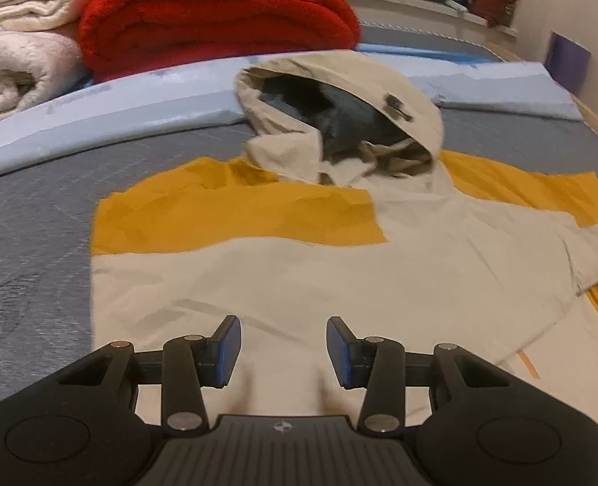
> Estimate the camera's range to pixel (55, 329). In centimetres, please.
roughly 24.1 centimetres
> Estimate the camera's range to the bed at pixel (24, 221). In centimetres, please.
roughly 32.2 centimetres
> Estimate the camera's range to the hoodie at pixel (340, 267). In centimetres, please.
roughly 29.1 centimetres
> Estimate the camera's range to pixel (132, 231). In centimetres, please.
roughly 28.1 centimetres
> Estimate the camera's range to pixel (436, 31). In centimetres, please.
roughly 108.6 centimetres
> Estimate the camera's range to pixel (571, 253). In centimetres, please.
roughly 32.5 centimetres
